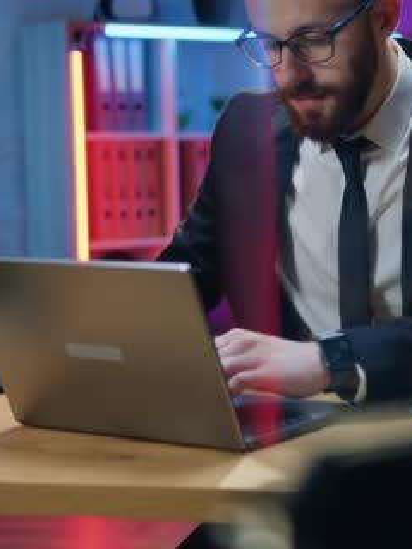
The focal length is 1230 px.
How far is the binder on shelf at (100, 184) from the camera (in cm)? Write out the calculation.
Opposite edges: (98, 140), (98, 240)
Physical size ≈ 36.4 cm
Size in the image = 240 - 140 = 100 px
Distance = focal length × physical size / size in the image = 1230 × 36.4 / 100 = 447.7 cm
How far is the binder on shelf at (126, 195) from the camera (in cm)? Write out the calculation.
Opposite edges: (123, 145), (130, 237)
Physical size ≈ 34.1 cm
Size in the image = √((130 - 123)² + (237 - 145)²) = 92 px
Distance = focal length × physical size / size in the image = 1230 × 34.1 / 92 = 455.9 cm
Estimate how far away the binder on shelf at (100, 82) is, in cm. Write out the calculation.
Opposite edges: (96, 35), (101, 130)
Physical size ≈ 34.7 cm
Size in the image = √((101 - 96)² + (130 - 35)²) = 95 px
Distance = focal length × physical size / size in the image = 1230 × 34.7 / 95 = 449.3 cm
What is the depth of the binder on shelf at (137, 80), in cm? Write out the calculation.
Opposite edges: (136, 39), (139, 130)
Physical size ≈ 34.0 cm
Size in the image = √((139 - 136)² + (130 - 39)²) = 91 px
Distance = focal length × physical size / size in the image = 1230 × 34.0 / 91 = 459.6 cm
